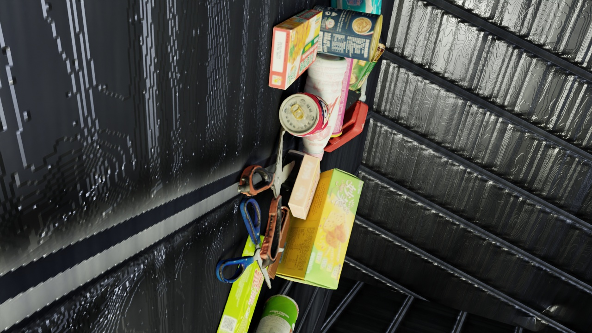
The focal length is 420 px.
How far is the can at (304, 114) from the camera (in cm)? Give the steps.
Opposite edges: (278, 114), (329, 114)
Actual size ~ 7.9 cm
Apparent size = 329 - 278 = 51 px
Distance = focal length * actual size / apparent size = 420 * 7.9 / 51 = 65.1 cm
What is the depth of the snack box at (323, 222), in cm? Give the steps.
Opposite edges: (335, 168), (306, 284)
Actual size ~ 23.0 cm
Apparent size = sqrt((335 - 306)**2 + (284 - 168)**2) = 120 px
Distance = focal length * actual size / apparent size = 420 * 23.0 / 120 = 80.5 cm
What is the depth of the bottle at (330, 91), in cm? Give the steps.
Opposite edges: (329, 54), (311, 155)
Actual size ~ 18.5 cm
Apparent size = sqrt((329 - 311)**2 + (155 - 54)**2) = 103 px
Distance = focal length * actual size / apparent size = 420 * 18.5 / 103 = 75.4 cm
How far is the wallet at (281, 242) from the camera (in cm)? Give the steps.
Opposite edges: (287, 207), (271, 279)
Actual size ~ 13.1 cm
Apparent size = sqrt((287 - 271)**2 + (279 - 207)**2) = 74 px
Distance = focal length * actual size / apparent size = 420 * 13.1 / 74 = 74.4 cm
